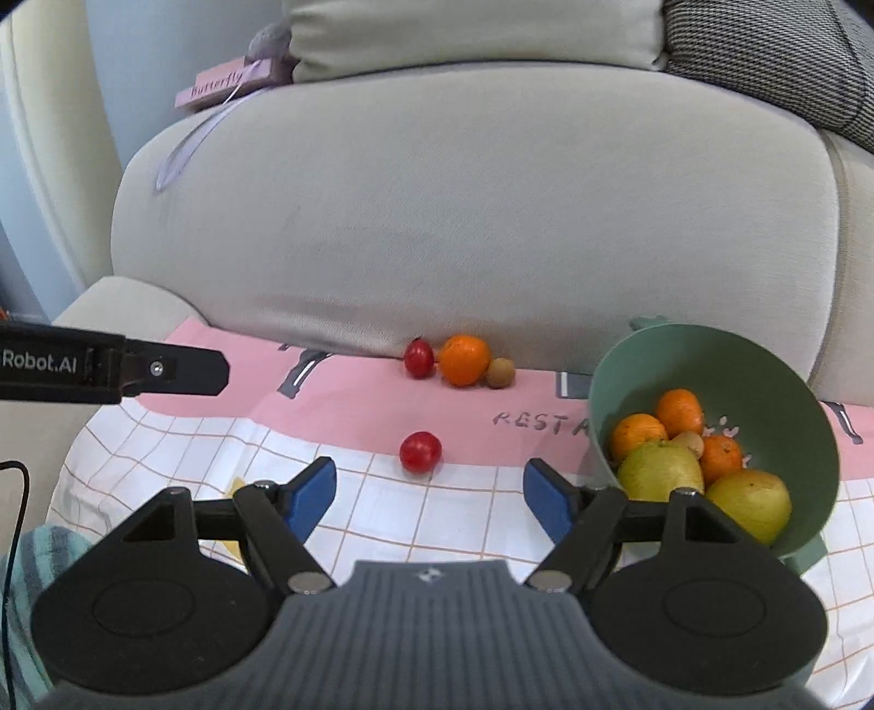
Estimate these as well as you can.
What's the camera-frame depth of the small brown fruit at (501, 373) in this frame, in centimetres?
Roughly 35.8 cm.
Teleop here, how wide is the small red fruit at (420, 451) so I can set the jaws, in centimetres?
3.1 cm or so.
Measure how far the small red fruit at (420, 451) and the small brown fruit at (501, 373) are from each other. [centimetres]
My estimate is 11.3 cm.
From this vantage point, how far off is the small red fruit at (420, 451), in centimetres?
It's roughly 28.6 cm from the lens.
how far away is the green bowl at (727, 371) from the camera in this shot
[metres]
Somewhere near 0.276 m.
